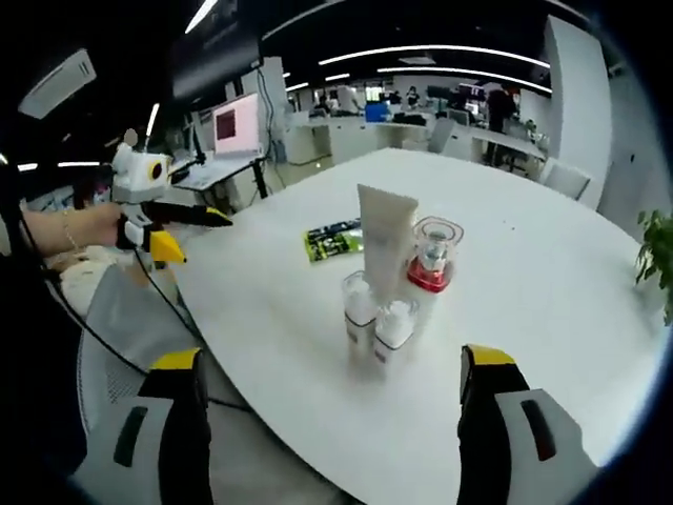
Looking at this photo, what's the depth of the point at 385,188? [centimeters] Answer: 64.8
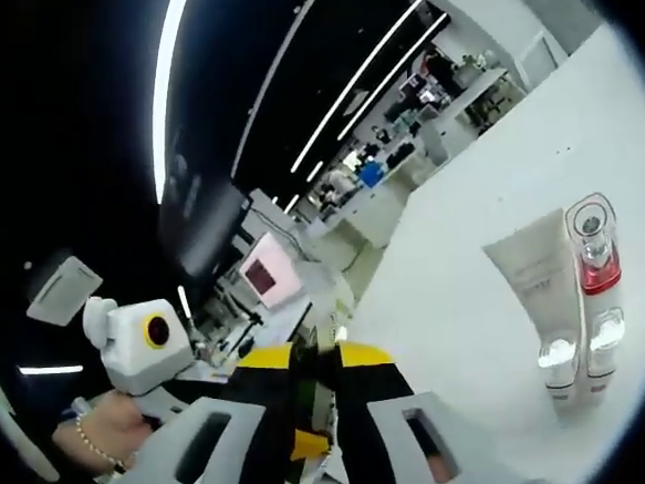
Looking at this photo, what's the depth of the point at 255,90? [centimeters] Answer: 250.7
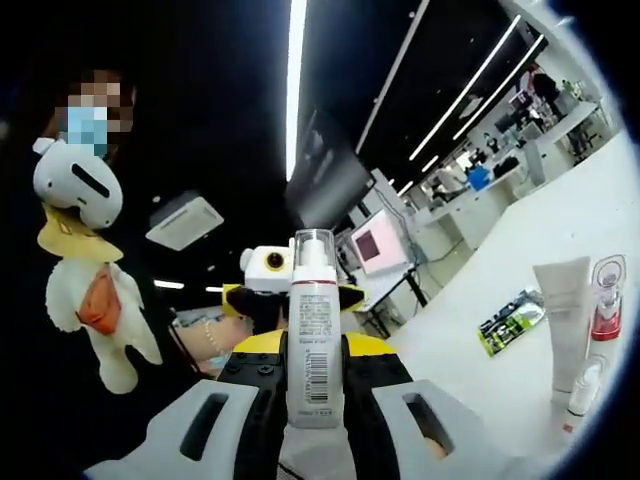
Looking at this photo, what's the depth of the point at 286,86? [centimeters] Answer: 165.9
